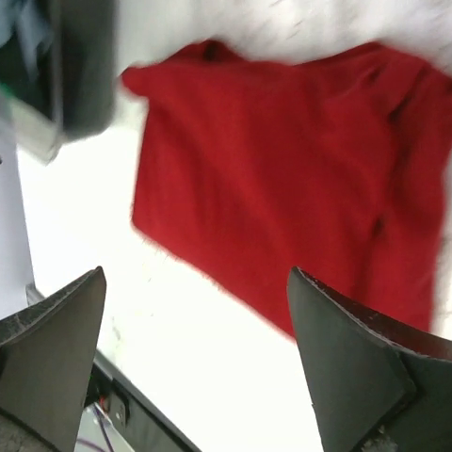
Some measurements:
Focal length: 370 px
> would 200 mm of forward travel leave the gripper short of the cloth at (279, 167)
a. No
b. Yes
a
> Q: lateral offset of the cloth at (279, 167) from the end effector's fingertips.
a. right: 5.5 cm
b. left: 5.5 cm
a
